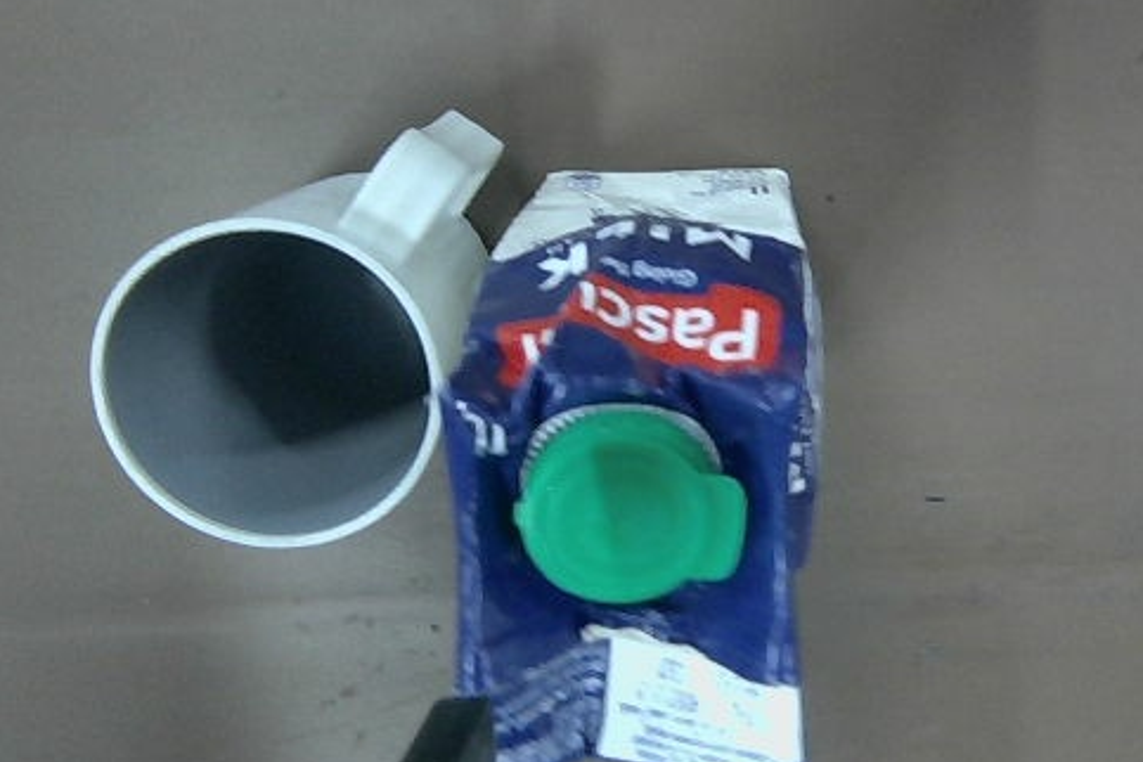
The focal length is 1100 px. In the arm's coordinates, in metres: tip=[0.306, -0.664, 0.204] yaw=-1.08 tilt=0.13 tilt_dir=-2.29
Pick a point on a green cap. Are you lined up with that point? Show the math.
Green cap: at (628, 512)
Going straight down, the gripper lands at: (808, 648)
Gap right in the picture: about -0.029 m
Gap up in the picture: about 0.027 m
Picture right, in the arm's axes = (cos(yaw), sin(yaw)) = (cos(-1.08), sin(-1.08)) = (0.471, -0.882)
Picture up, in the arm's axes = (-sin(yaw), cos(yaw)) = (0.882, 0.471)
Move = gap right * picture right + gap up * picture up = -0.029 * (0.471, -0.882) + 0.027 * (0.882, 0.471) = (0.010, 0.038) m
New position = tip + move = (0.306, -0.664) + (0.010, 0.038) = (0.316, -0.626) m
Distance to move = sqrt(0.010^2 + 0.038^2) = 0.039 m
Lined up (within 0.02 m)? 0.039 >= 0.02, so no
